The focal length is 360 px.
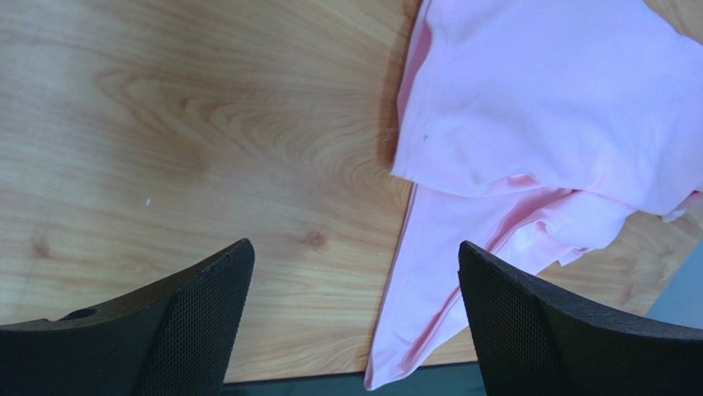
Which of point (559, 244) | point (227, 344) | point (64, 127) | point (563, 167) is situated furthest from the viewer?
point (559, 244)

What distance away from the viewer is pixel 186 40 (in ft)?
0.48

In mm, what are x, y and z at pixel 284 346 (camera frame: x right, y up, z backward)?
(-52, -103, -250)

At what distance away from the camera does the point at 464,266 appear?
0.14m

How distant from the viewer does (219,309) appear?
11.1 centimetres

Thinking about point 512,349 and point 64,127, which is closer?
point 512,349

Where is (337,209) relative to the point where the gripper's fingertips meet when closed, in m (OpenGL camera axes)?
(-0.011, 0.013, -0.072)

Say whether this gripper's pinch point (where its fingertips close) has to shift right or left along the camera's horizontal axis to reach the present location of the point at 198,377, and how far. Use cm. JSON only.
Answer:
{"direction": "left", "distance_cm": 4.3}

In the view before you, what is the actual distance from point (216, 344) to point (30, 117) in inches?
4.47

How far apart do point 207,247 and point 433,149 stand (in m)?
0.15

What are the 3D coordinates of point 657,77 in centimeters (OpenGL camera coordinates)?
(28.3, 11.6, -33.2)

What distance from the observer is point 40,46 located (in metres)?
0.13

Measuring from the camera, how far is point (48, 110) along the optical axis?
0.444ft

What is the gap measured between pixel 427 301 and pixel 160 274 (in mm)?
212

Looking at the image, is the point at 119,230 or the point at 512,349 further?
the point at 119,230

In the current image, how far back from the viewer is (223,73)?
0.521 feet

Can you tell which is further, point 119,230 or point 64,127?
point 119,230

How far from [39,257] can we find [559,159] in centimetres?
34.7

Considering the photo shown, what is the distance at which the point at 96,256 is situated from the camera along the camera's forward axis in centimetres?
16.6

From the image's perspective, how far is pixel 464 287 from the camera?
0.452ft

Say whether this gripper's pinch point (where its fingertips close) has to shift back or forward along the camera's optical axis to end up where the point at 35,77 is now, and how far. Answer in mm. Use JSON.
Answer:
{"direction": "back", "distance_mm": 20}

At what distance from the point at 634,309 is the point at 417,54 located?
684 millimetres

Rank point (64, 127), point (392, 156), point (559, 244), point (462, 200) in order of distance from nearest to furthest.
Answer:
point (64, 127) → point (392, 156) → point (462, 200) → point (559, 244)

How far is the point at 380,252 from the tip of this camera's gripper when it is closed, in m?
0.11

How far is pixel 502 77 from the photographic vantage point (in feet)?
0.79

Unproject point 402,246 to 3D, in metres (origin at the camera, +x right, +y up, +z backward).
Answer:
(0.033, -0.033, -0.263)

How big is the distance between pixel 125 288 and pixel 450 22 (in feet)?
0.74
